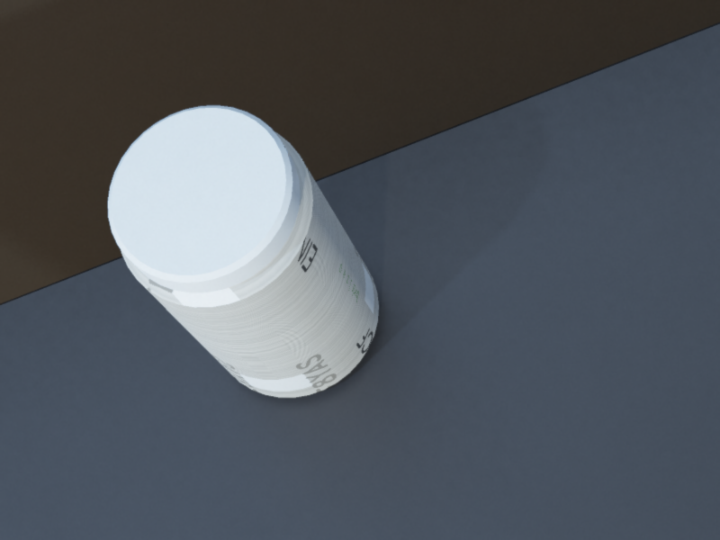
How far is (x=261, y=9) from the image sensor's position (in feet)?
3.77

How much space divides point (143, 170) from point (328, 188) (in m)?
0.16

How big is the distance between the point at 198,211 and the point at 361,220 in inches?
6.24

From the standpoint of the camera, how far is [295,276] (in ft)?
1.93

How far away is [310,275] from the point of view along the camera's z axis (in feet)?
1.96

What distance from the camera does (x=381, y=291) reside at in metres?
0.70

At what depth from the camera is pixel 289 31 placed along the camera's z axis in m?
1.19

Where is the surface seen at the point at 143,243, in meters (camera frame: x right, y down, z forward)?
(-0.080, -0.010, 0.571)

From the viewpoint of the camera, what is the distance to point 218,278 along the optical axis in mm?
562

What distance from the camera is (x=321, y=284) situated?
61.0cm

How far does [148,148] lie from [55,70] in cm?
58.3

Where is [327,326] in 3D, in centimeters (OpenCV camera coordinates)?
(-1.4, 2.3, 63.6)

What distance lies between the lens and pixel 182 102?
1229mm

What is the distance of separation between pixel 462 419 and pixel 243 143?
0.563ft

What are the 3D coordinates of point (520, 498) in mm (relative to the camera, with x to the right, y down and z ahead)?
(68, 97, 653)

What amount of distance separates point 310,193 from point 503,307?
0.14m

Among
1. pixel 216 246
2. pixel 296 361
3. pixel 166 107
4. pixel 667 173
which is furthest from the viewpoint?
pixel 166 107

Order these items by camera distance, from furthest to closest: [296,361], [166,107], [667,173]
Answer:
[166,107] > [667,173] > [296,361]

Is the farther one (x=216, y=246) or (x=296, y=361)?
(x=296, y=361)

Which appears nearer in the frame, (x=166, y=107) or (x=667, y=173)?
(x=667, y=173)

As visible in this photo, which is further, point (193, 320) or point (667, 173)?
point (667, 173)

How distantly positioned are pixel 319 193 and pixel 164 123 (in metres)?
0.07

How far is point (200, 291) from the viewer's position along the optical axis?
0.57 meters
